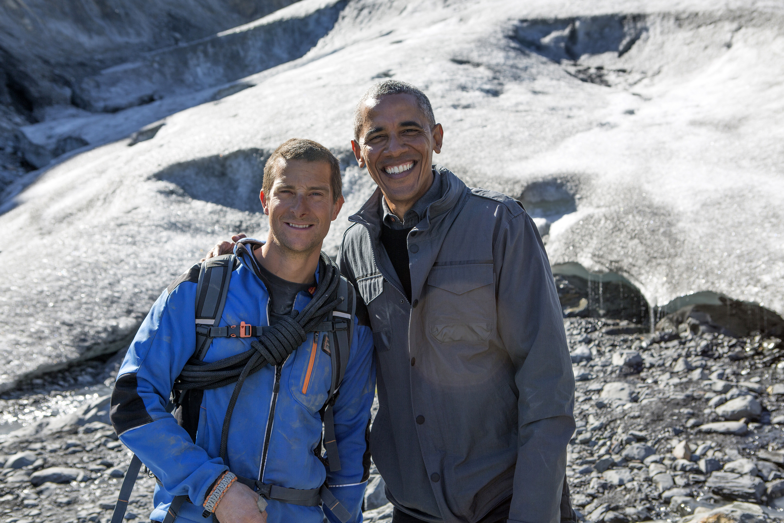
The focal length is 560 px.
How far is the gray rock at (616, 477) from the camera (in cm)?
421.9
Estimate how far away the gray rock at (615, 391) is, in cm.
523.4
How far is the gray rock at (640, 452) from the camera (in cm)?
443.0
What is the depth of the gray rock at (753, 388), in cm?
496.1
